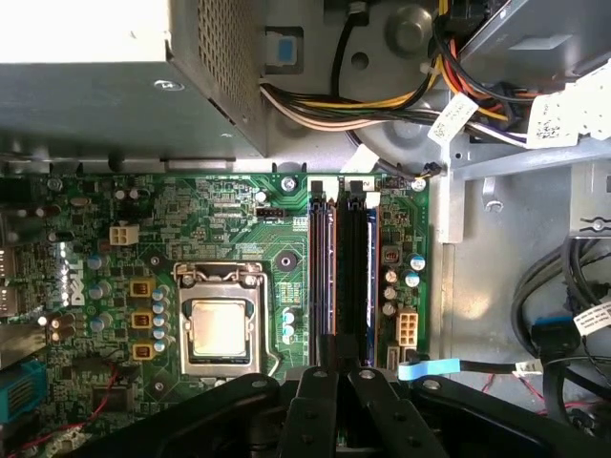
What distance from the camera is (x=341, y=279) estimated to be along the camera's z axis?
0.199m

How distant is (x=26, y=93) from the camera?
8.8cm

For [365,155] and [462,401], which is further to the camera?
[365,155]

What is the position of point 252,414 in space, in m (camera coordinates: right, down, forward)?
(-0.014, 0.049, 0.101)

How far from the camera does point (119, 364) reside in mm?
221

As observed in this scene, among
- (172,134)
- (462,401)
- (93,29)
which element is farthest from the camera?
(172,134)

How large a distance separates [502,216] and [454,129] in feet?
0.250

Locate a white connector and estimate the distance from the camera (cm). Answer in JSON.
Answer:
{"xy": [406, 329], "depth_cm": 20.6}

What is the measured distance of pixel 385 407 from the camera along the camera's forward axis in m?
0.095

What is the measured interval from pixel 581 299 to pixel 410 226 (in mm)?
99

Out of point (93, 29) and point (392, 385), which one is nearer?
point (93, 29)

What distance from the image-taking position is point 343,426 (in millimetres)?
120

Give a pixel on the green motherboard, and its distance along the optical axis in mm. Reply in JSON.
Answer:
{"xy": [239, 220], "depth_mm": 213}

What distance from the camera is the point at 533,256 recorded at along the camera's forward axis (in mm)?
231

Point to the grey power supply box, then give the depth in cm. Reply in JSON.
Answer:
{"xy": [95, 86], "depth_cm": 8.2}

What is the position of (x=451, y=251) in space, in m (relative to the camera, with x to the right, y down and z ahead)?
(0.088, 0.011, 0.230)

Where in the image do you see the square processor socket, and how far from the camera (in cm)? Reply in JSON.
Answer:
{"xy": [217, 329], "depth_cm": 21.3}

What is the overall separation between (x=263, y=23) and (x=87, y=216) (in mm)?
149

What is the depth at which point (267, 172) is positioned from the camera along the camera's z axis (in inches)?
8.64

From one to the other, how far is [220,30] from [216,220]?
0.121 metres

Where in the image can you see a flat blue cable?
[450, 367]

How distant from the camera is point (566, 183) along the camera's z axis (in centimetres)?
22.7
